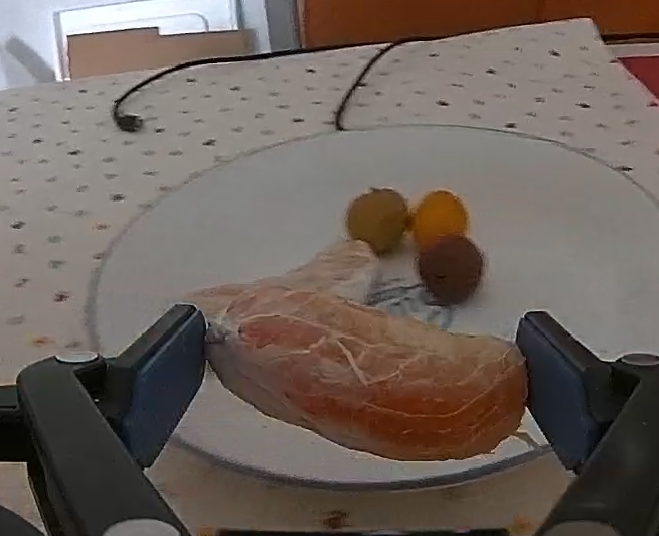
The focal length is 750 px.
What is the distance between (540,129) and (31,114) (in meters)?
0.359

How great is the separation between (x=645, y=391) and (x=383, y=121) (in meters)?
0.363

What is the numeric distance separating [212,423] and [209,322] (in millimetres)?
102

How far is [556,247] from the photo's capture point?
0.287 metres

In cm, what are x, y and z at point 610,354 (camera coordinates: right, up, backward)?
(8.7, -2.9, -22.5)

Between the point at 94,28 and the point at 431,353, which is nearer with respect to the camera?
the point at 431,353

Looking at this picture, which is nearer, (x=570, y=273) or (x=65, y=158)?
(x=570, y=273)

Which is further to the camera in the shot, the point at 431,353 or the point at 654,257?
the point at 654,257

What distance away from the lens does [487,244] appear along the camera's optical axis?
305 mm

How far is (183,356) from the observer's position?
4.86 inches

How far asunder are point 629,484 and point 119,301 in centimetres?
21.6

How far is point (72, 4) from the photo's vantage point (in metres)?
1.683

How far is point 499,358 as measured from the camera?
125mm

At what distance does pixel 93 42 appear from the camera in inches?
66.06

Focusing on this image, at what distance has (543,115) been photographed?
42.7cm

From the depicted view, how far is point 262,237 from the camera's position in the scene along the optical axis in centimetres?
31.6

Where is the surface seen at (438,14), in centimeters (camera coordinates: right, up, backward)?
(10.4, 24.1, -68.8)
